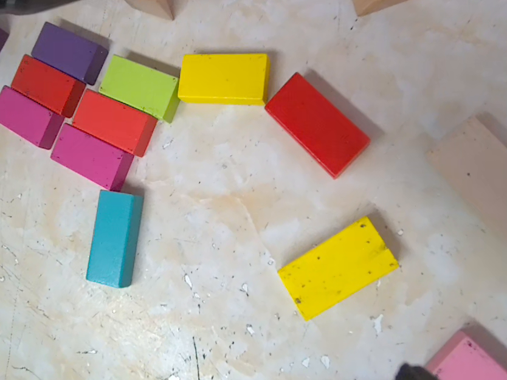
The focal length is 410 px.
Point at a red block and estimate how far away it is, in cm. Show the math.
Pixel: (332, 139)
Endpoints: (280, 89), (353, 159)
Apparent size = √((353 − 280)² + (159 − 89)²) = 101 px
Real size ≈ 6.0 cm
Depth = focal length × real size / apparent size = 410 × 6.0 / 101 = 24.4 cm
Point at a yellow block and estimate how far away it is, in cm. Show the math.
Pixel: (352, 258)
Endpoints: (291, 294), (383, 241)
Apparent size = √((383 − 291)² + (294 − 241)²) = 106 px
Real size ≈ 5.9 cm
Depth = focal length × real size / apparent size = 410 × 5.9 / 106 = 22.8 cm
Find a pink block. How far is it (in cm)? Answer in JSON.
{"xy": [462, 365], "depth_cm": 20.9}
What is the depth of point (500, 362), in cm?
21.6
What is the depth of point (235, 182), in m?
0.280
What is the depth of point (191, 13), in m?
0.313
